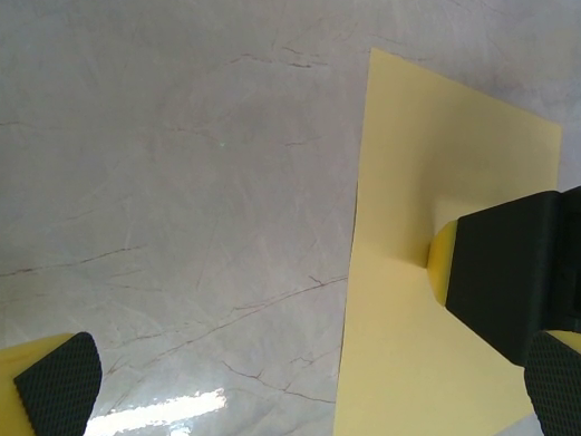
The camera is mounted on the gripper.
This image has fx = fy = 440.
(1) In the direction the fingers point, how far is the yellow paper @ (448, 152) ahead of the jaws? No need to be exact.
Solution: About 132mm
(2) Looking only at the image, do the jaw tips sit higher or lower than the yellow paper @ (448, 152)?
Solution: Lower
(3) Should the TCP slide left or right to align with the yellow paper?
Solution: Right
